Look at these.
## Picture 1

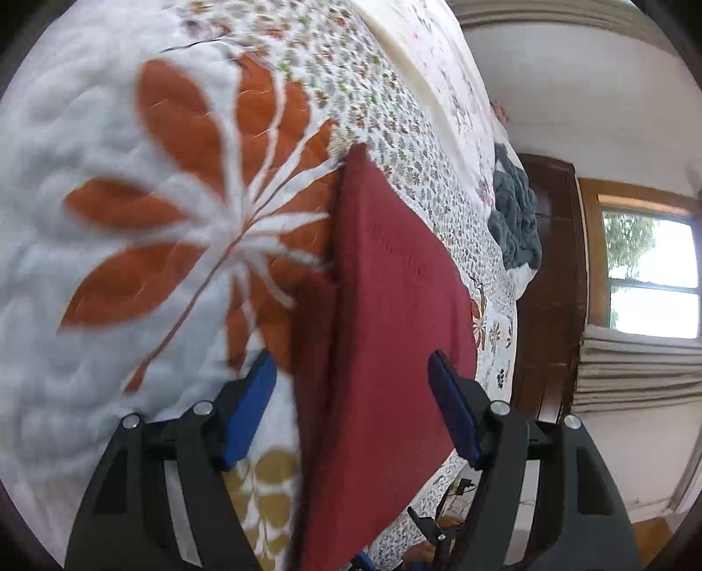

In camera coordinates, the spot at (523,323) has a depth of 49.7 inches.
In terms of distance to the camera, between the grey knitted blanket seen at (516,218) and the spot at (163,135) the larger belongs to the grey knitted blanket seen at (516,218).
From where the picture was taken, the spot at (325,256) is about 5.7 inches away.
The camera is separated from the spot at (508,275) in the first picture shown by 40.1 inches.
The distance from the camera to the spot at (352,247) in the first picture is 5.8 inches.
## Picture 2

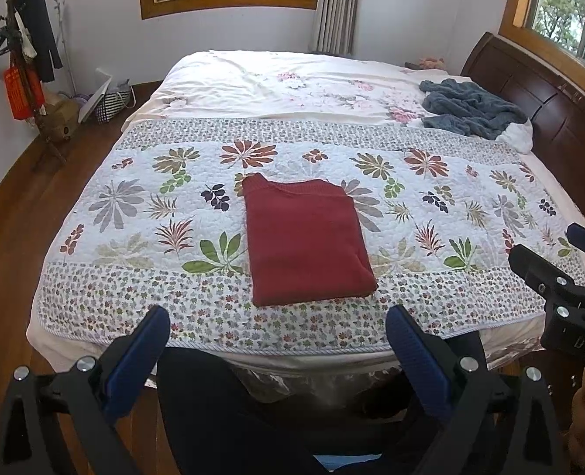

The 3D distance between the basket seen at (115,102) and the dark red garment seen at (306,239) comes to 85.2 inches.
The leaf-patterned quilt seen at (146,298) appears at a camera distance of 17.1 inches.
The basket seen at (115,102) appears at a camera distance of 65.4 inches.
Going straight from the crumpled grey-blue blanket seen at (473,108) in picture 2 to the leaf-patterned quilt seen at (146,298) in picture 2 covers 60.9 inches.
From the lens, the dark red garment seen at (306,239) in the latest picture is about 21.9 inches away.
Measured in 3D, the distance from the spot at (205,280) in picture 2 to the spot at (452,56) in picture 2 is 103.6 inches.
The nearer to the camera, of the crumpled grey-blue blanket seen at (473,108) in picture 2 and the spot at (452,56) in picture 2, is the crumpled grey-blue blanket seen at (473,108) in picture 2.
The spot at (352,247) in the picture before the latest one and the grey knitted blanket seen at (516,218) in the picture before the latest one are 41.2 inches apart.
